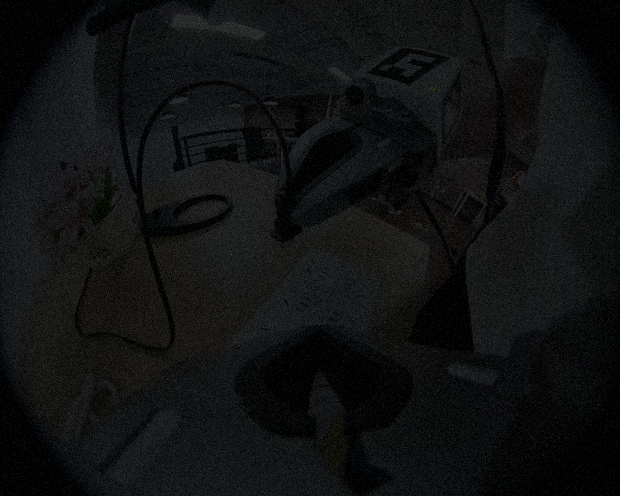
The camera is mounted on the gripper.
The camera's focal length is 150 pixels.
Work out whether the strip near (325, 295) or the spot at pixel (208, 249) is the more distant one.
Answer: the spot at pixel (208, 249)
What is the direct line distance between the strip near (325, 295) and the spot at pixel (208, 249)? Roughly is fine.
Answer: 7 in
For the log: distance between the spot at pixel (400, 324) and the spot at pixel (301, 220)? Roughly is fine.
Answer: 6 in
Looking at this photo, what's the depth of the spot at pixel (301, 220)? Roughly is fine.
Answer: 4 in
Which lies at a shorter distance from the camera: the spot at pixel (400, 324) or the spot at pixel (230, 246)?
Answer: the spot at pixel (400, 324)
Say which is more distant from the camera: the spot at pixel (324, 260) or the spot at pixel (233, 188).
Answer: the spot at pixel (233, 188)
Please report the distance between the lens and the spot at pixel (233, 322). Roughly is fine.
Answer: 5 in
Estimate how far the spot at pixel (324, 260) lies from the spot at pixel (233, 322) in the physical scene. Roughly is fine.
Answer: 5 in
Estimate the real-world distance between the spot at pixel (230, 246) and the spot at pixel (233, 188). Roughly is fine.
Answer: 10 in
